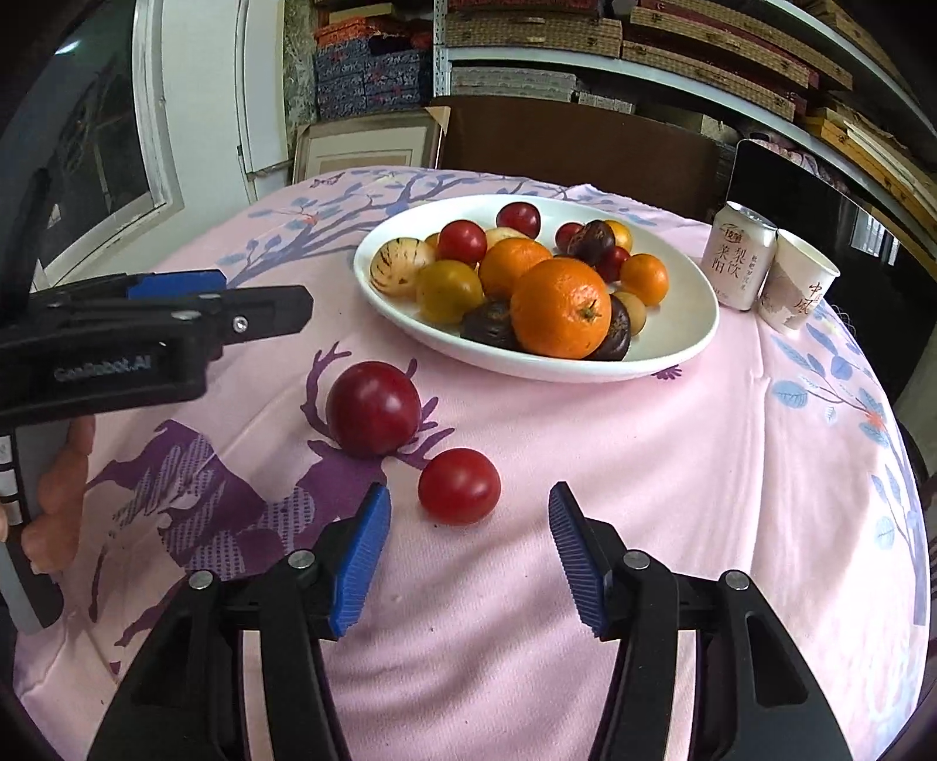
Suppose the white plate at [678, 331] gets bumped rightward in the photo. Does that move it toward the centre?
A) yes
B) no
B
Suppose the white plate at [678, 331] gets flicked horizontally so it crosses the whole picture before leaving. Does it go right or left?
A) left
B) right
A
